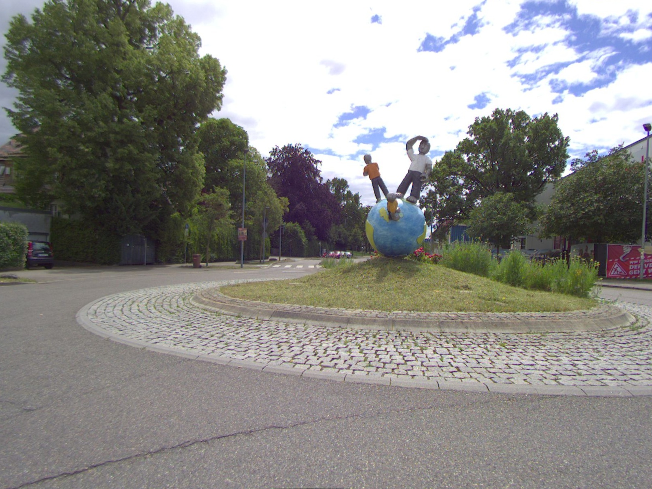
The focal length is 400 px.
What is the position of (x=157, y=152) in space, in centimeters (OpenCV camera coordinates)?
(-1146, -601, 2694)

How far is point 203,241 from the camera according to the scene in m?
35.8

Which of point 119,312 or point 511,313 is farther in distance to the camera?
point 119,312

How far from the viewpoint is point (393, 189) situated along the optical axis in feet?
40.9

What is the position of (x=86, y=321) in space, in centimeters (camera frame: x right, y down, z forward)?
(-427, 132, 703)

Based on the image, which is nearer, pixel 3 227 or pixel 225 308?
pixel 225 308

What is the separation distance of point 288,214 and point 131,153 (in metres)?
48.7

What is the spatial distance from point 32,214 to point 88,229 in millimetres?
3465

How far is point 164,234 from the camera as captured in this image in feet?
96.7

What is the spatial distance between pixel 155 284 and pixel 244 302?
7.71 meters

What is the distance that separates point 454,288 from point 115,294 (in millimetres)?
9066

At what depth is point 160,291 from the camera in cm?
1234

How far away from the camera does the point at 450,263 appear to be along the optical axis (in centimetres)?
1351

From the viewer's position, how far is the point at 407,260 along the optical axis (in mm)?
11785

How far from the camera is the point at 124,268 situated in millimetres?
22333

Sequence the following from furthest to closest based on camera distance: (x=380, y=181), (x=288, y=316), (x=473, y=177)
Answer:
1. (x=473, y=177)
2. (x=380, y=181)
3. (x=288, y=316)

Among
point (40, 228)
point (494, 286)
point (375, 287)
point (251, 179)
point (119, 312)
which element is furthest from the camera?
point (251, 179)

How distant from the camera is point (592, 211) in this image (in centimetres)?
2430

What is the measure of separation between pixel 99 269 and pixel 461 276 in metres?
18.5

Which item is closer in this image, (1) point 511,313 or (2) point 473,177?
(1) point 511,313

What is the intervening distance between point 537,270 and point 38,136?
1096 inches

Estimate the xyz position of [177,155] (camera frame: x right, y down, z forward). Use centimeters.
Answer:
(-1091, -624, 2914)

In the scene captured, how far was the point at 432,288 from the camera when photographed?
30.5 feet
